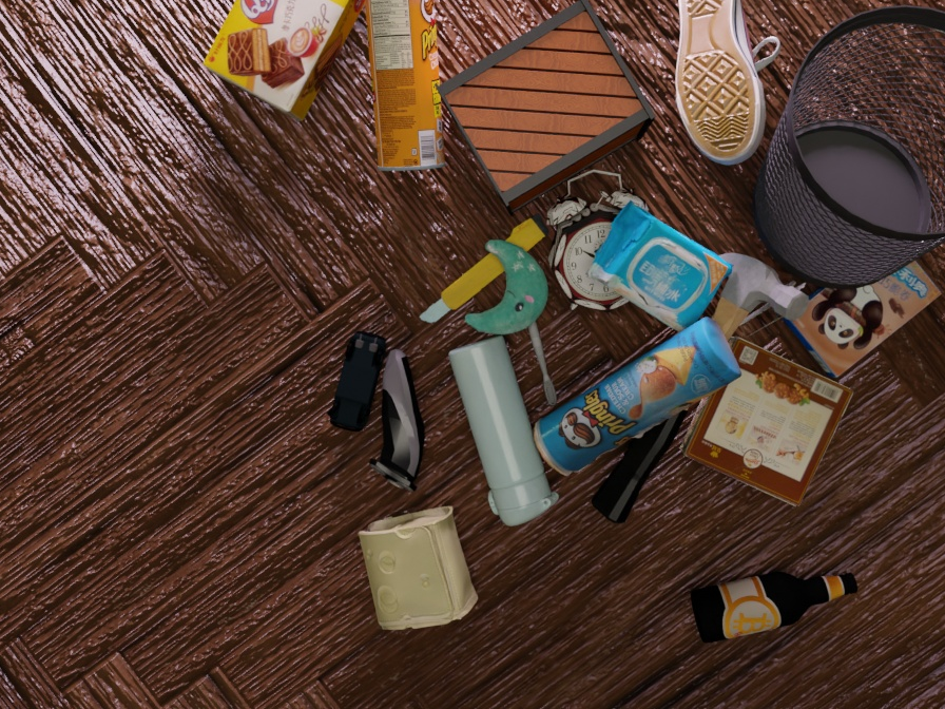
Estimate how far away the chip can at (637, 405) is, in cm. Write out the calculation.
Opposite edges: (541, 457), (729, 343)
True span parallel to the image plane ≈ 23.4 cm
Apparent span = √((729 - 541)² + (457 - 343)²) = 220 px
Focal length ≈ 970 px
Depth = focal length × true span / apparent span = 970 × 23.4 / 220 = 103.2 cm
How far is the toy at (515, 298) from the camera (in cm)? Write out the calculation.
Opposite edges: (521, 246), (495, 334)
True span parallel to the image plane ≈ 10.2 cm
Apparent span = √((521 - 495)² + (334 - 246)²) = 92 px
Depth = focal length × true span / apparent span = 970 × 10.2 / 92 = 107.5 cm
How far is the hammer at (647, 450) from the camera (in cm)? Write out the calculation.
Opposite edges: (759, 260), (619, 522)
True span parallel to the image plane ≈ 32.7 cm
Apparent span = √((759 - 619)² + (522 - 260)²) = 297 px
Depth = focal length × true span / apparent span = 970 × 32.7 / 297 = 106.8 cm
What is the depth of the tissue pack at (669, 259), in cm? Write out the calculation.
Opposite edges: (606, 238), (711, 301)
True span parallel to the image plane ≈ 12.8 cm
Apparent span = √((711 - 606)² + (301 - 238)²) = 122 px
Depth = focal length × true span / apparent span = 970 × 12.8 / 122 = 101.8 cm
